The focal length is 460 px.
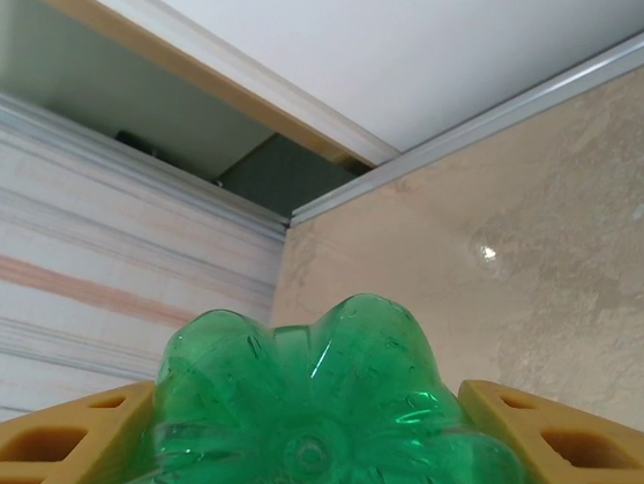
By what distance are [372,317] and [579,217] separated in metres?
0.441

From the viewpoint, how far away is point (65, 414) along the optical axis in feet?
0.247

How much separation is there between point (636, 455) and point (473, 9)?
1.886ft

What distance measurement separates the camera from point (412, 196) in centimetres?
66.4

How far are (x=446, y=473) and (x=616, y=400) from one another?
38.8 centimetres

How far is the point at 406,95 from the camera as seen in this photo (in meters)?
0.687

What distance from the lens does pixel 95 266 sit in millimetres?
761

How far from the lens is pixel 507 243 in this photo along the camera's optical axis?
0.506m

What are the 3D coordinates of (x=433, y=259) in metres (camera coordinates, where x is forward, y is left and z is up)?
(0.586, -0.142, -0.022)

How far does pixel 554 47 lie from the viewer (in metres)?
0.568

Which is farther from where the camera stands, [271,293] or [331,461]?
[271,293]

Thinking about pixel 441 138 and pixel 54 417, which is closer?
pixel 54 417

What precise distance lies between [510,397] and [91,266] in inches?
31.39

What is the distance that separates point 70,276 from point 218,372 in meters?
0.773

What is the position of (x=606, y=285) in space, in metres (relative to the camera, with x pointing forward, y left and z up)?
(0.407, -0.252, -0.039)

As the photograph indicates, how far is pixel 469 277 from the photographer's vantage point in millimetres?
530

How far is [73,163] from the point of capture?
770mm

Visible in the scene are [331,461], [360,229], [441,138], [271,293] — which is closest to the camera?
[331,461]

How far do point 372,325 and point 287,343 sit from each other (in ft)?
0.050

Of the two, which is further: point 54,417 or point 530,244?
point 530,244

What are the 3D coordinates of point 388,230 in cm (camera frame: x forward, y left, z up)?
(68.1, -9.9, 1.7)

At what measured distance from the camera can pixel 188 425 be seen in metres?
0.070

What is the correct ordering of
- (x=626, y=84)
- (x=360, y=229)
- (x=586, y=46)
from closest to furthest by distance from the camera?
(x=626, y=84)
(x=586, y=46)
(x=360, y=229)
